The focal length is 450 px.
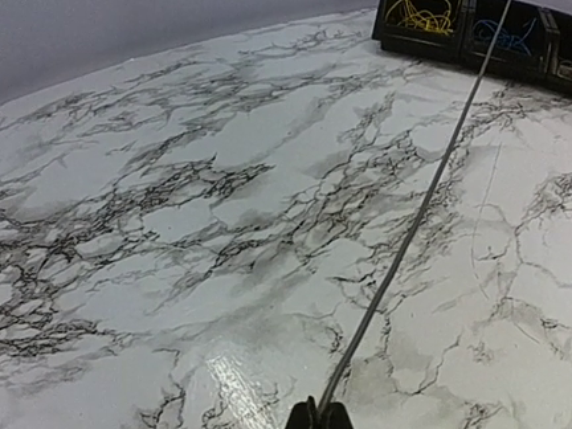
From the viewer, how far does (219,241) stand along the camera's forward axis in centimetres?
33.4

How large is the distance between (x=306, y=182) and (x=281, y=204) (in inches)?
1.40

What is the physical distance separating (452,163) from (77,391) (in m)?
0.363

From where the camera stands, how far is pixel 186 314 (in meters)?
0.288

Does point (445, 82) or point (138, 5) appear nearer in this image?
point (445, 82)

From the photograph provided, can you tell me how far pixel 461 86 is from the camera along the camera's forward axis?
1.693 feet

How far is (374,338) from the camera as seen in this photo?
273 millimetres

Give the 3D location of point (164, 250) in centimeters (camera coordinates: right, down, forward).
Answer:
(-9.1, 2.8, 32.9)

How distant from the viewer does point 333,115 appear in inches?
18.14

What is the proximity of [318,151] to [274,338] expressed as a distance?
0.199 meters

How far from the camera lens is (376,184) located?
380 millimetres

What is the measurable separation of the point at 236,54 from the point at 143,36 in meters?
0.149

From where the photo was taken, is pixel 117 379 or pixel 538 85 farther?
pixel 538 85

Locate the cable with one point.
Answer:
(405,241)

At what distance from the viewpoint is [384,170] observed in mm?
396

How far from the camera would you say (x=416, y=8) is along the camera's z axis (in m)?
0.653

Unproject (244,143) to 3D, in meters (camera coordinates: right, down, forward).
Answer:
(-0.040, -0.068, 0.427)

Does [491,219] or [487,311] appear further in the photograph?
[491,219]
